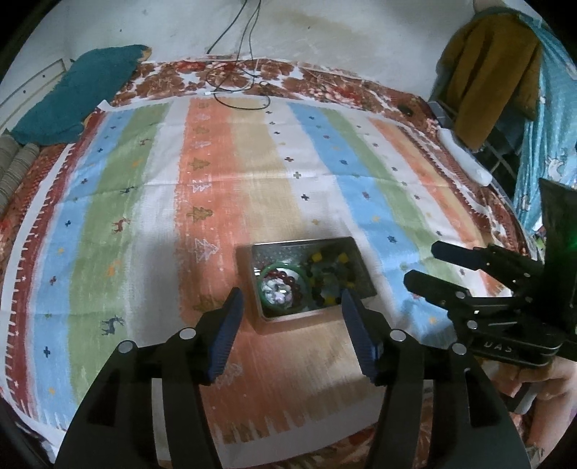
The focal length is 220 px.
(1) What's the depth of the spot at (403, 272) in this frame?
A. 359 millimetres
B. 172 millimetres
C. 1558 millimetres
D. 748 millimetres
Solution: A.
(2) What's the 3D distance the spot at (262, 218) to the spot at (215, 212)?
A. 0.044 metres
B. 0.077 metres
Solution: B.
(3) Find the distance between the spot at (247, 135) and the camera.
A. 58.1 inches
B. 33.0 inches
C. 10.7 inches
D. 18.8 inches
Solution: D.
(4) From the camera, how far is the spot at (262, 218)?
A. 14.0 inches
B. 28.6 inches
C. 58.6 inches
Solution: A.
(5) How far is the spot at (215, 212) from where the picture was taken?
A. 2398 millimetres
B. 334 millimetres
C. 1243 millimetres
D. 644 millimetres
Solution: B.
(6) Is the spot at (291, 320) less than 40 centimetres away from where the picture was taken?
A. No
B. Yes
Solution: B.
